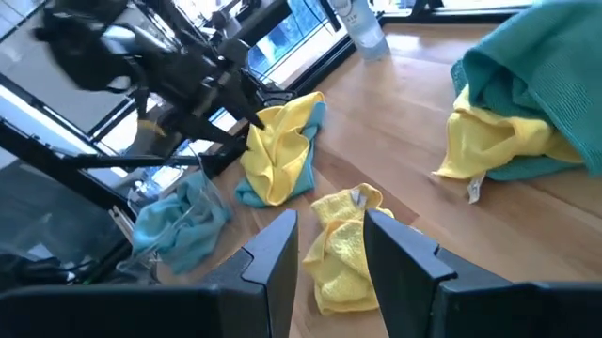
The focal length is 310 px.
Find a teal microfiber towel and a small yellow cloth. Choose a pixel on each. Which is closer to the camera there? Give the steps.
Teal microfiber towel: pixel (184, 244), depth ≈ 50.0 cm
Small yellow cloth: pixel (335, 263), depth ≈ 32.3 cm
Depths: 32.3 < 50.0
Closer: small yellow cloth
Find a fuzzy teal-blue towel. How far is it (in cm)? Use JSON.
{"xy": [531, 67], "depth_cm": 28.2}
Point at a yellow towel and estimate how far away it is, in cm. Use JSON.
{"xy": [273, 161], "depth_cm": 54.3}
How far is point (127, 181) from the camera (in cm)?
66.4
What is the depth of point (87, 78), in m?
0.303
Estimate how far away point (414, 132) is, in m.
0.428
